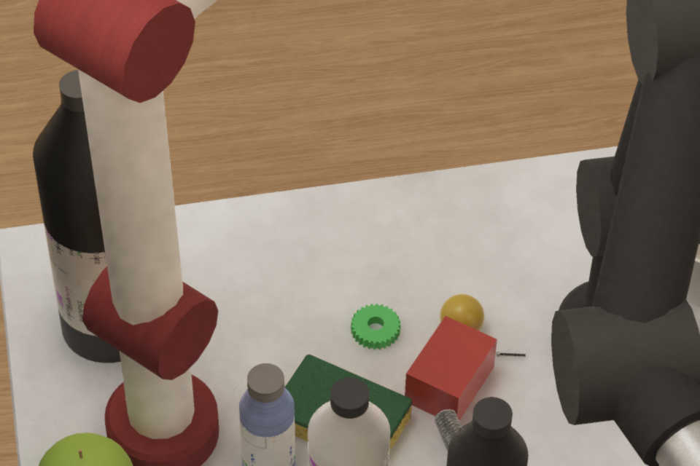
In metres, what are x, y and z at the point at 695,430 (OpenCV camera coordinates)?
(0.230, 0.132, 1.333)

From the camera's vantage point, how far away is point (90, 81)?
4.426ft

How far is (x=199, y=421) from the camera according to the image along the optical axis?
5.548 ft

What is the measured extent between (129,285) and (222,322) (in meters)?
0.290

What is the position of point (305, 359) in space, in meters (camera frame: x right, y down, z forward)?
(-0.038, 0.110, 1.744)

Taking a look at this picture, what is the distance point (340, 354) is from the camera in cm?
178.0

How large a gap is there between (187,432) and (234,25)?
150.7cm

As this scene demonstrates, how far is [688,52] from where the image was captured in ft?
4.515

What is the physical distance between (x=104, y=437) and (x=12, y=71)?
4.881 feet

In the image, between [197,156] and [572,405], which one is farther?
[197,156]

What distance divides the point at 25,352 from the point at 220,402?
7.21 inches

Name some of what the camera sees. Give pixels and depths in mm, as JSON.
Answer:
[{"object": "gear", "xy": [372, 335], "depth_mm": 1781}, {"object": "block", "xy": [450, 368], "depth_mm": 1720}]

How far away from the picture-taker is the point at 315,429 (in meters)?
1.573

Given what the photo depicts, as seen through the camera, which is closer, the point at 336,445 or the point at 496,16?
the point at 336,445

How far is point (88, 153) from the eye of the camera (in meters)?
1.580

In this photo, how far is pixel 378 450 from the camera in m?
1.569

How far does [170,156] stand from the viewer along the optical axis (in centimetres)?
293.4

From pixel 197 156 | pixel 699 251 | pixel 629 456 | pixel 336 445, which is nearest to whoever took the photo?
pixel 336 445
